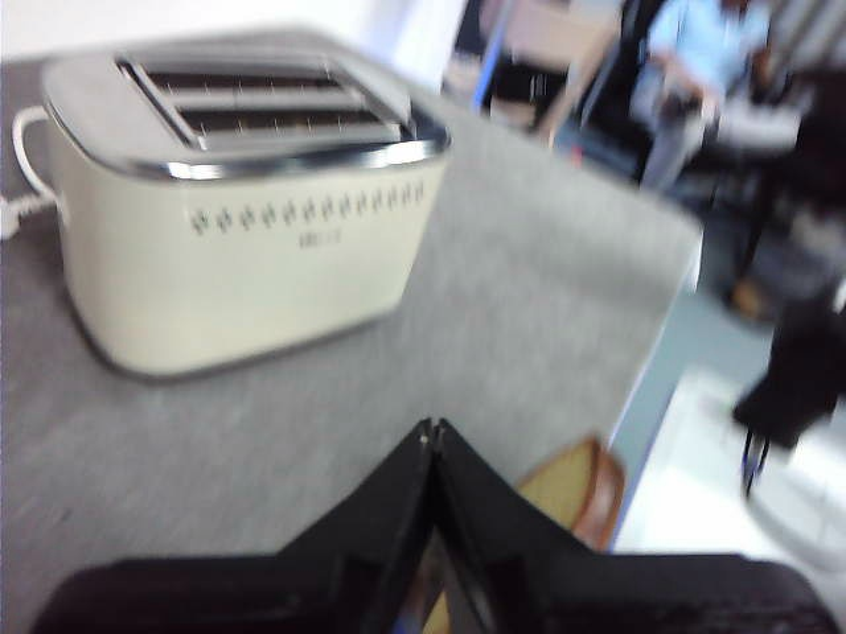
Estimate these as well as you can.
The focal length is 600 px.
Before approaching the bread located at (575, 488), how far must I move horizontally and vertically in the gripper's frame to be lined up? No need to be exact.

You'd move 0.07 m right and 0.11 m down.

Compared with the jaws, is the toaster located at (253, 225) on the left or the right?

Left for the toaster located at (253, 225).

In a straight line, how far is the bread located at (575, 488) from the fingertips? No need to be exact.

Estimated at 0.19 m.

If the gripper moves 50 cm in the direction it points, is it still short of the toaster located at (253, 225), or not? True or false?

false

